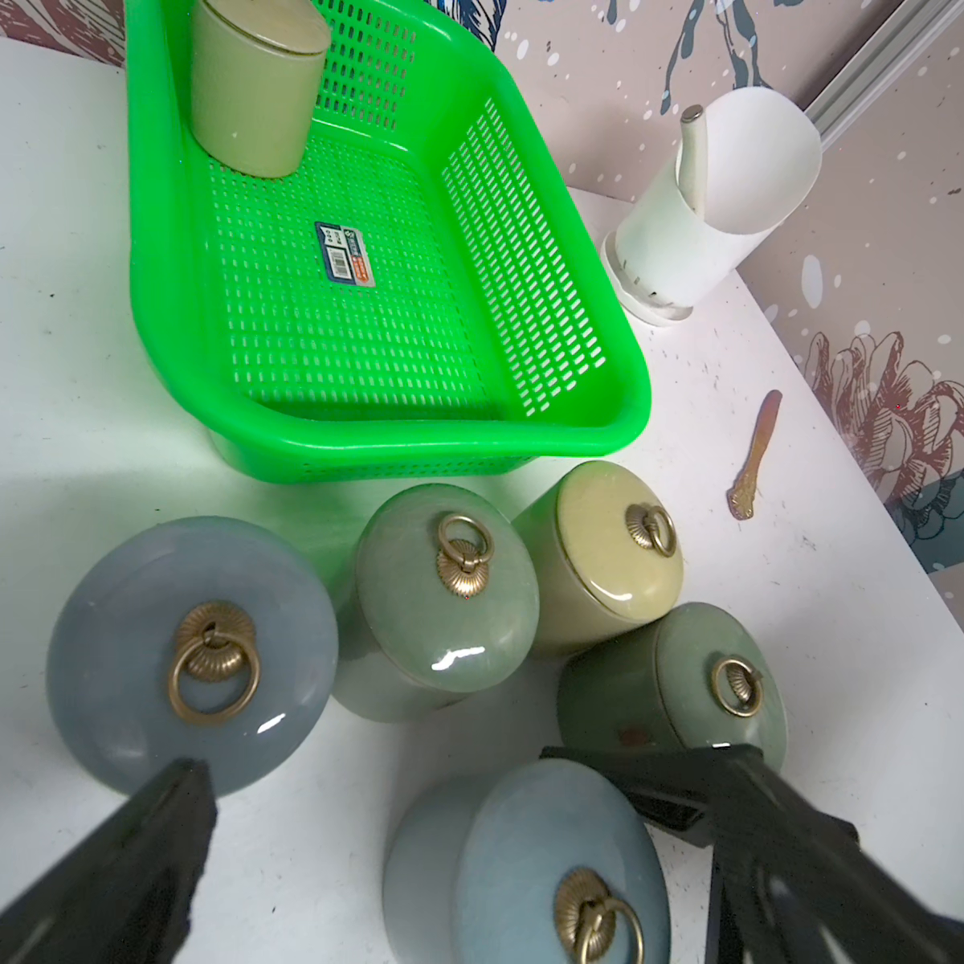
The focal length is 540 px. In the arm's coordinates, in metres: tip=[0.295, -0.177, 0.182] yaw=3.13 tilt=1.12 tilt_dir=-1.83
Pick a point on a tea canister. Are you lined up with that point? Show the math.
Tea canister: pixel (194, 634)
Going straight down, the gripper lands at: (277, 827)
Offset right in the picture ≈ -0.048 m
Offset up in the picture ≈ 0.039 m
Picture right, in the arm's axes = (cos(yaw), sin(yaw)) = (cos(3.13), sin(3.13)) = (-1.000, 0.012)
Picture up, in the arm's axes = (-sin(yaw), cos(yaw)) = (-0.012, -1.000)
Move = offset right × picture right + offset up × picture up = -0.048 × (-1.000, 0.012) + 0.039 × (-0.012, -1.000) = (0.048, -0.040) m
New position = tip + move = (0.295, -0.177) + (0.048, -0.040) = (0.343, -0.217) m
Length of the move = √(0.048² + (-0.040)²) = 0.062 m
Lined up (within 0.02 m)? 0.062 ≥ 0.02, so no
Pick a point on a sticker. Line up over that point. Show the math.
Sticker: pixel (344, 252)
Going straight down, the gripper lands at: (277, 827)
Offset right in the picture ≈ -0.016 m (measured in the arm's xy plane; from this camera angle, the point appears right of the landing spot)
Offset up in the picture ≈ 0.328 m
Picture right, in the arm's axes = (cos(yaw), sin(yaw)) = (cos(3.13), sin(3.13)) = (-1.000, 0.012)
Picture up, in the arm's axes = (-sin(yaw), cos(yaw)) = (-0.012, -1.000)
Move = offset right × picture right + offset up × picture up = -0.016 × (-1.000, 0.012) + 0.328 × (-0.012, -1.000) = (0.012, -0.328) m
New position = tip + move = (0.295, -0.177) + (0.012, -0.328) = (0.307, -0.505) m
Length of the move = √(0.012² + (-0.328)²) = 0.328 m
Lined up already (within 0.02 m)? 0.328 ≥ 0.02, so no
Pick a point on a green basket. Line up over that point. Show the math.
Green basket: pixel (472, 366)
Going straight down, the gripper lands at: (277, 827)
Offset right in the picture ≈ 0.088 m
Offset up in the picture ≈ 0.269 m
Picture right, in the arm's axes = (cos(yaw), sin(yaw)) = (cos(3.13), sin(3.13)) = (-1.000, 0.012)
Picture up, in the arm's axes = (-sin(yaw), cos(yaw)) = (-0.012, -1.000)
Move = offset right × picture right + offset up × picture up = 0.088 × (-1.000, 0.012) + 0.269 × (-0.012, -1.000) = (-0.091, -0.268) m
New position = tip + move = (0.295, -0.177) + (-0.091, -0.268) = (0.204, -0.445) m
Length of the move = √((-0.091)² + (-0.268)²) = 0.283 m
Lined up already (within 0.02 m)? 0.283 ≥ 0.02, so no
